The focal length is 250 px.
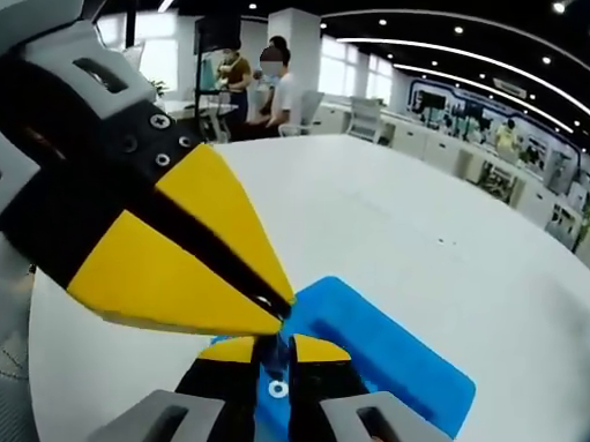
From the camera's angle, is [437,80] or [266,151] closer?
[266,151]

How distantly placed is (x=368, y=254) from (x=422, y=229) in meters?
0.156

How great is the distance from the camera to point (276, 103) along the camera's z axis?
6.153 feet

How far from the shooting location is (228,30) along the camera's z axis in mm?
1311

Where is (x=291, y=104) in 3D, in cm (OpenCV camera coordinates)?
(-1.4, -96.6, 186.7)

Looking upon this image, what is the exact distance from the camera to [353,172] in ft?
2.023

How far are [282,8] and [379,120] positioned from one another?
2603 mm

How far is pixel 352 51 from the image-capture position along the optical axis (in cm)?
429.4

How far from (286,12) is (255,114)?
2239mm

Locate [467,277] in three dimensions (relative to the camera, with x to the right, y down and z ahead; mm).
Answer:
(265, 87, 300)

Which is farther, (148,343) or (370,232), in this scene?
(370,232)

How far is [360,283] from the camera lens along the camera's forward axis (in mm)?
280

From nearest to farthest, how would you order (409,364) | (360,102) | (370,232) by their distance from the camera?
(409,364), (370,232), (360,102)

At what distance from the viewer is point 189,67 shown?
3140 millimetres

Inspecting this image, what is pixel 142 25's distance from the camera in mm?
2314

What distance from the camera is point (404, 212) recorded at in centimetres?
45.5

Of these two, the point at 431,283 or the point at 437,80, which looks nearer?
the point at 431,283

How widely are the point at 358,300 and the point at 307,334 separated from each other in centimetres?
6.0

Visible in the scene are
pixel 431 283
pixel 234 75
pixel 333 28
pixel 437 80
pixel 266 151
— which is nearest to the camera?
pixel 431 283

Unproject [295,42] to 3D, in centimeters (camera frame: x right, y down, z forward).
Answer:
(6.5, -268.0, 295.7)

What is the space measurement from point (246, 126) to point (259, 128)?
0.145 metres

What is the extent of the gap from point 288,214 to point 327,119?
2.815 m

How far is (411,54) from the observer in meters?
4.007
